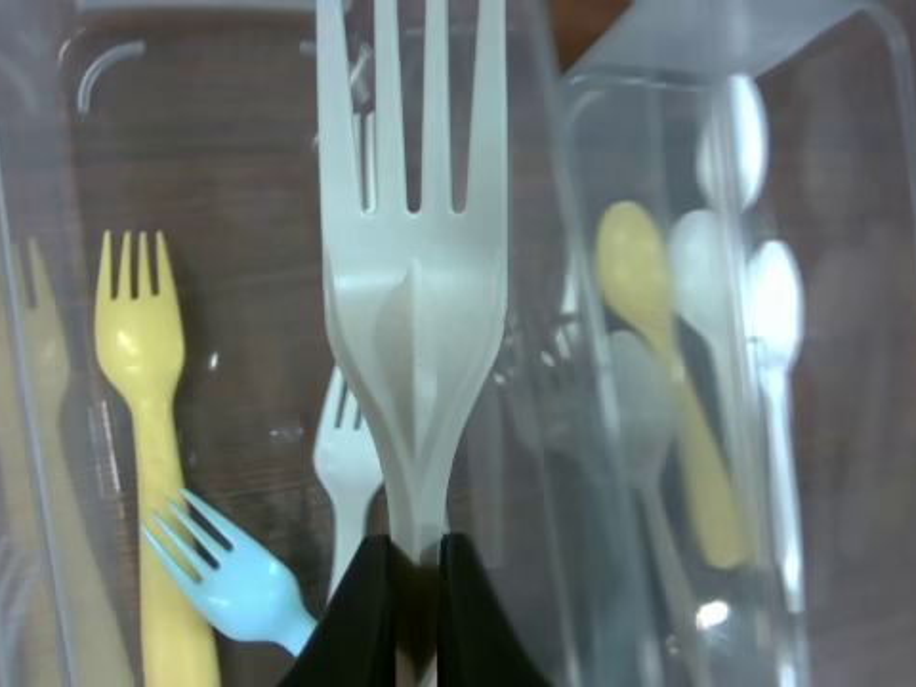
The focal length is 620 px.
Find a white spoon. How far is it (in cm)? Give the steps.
Position in the image: (775, 287)
Opposite edges: (775, 241), (777, 554)
Apparent size = √((777 - 775)² + (554 - 241)²) = 313 px
Actual size ≈ 14.1 cm
Distance = focal length · actual size / apparent size = 620 · 14.1 / 313 = 27.9 cm
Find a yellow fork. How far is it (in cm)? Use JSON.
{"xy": [140, 333], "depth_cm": 19.7}
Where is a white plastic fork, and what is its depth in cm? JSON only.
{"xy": [415, 264], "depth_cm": 9.1}
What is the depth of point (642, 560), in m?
0.26
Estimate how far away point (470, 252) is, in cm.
9.2
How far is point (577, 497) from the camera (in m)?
0.25
